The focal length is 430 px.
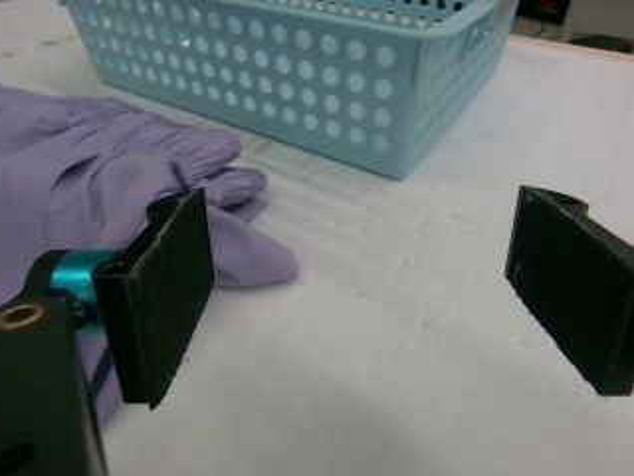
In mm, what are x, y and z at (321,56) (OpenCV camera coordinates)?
(3, -89, 212)

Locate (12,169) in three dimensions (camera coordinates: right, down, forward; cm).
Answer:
(-12.5, -2.8, 17.9)

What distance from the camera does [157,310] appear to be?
79 millimetres

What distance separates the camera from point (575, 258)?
0.084m

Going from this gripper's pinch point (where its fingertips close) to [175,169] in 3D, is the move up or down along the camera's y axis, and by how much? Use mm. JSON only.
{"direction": "up", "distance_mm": 35}

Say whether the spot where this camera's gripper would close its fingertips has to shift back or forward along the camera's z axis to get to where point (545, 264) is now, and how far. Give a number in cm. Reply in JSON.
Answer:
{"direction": "back", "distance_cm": 1.9}

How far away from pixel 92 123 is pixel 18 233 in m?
0.080

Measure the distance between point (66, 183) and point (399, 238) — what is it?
0.478ft

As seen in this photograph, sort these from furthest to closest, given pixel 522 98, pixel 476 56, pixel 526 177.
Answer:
pixel 522 98 > pixel 476 56 > pixel 526 177

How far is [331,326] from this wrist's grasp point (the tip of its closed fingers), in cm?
6.6

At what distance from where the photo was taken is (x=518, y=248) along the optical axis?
0.105 meters

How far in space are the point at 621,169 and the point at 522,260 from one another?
0.193 meters

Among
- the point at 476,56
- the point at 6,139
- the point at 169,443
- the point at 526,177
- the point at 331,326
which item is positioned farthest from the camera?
the point at 476,56

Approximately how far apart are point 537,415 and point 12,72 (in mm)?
452

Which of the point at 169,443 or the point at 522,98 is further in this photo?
the point at 522,98

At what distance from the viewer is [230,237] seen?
6.78 inches

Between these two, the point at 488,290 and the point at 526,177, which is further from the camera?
the point at 526,177

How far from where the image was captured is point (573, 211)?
0.089 metres

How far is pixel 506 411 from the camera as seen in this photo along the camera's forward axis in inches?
5.63

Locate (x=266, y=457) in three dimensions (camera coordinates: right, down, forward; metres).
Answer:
(-0.016, 0.069, 0.136)

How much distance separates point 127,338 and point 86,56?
40.7 centimetres

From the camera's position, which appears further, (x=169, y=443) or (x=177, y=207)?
(x=169, y=443)

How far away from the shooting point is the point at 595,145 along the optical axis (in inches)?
10.29

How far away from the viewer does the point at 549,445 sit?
135mm

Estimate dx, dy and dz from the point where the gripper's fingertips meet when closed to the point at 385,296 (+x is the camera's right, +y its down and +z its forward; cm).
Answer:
(1.8, 1.8, 6.9)

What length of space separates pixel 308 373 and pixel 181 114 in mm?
221

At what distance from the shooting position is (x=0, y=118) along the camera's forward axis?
209mm
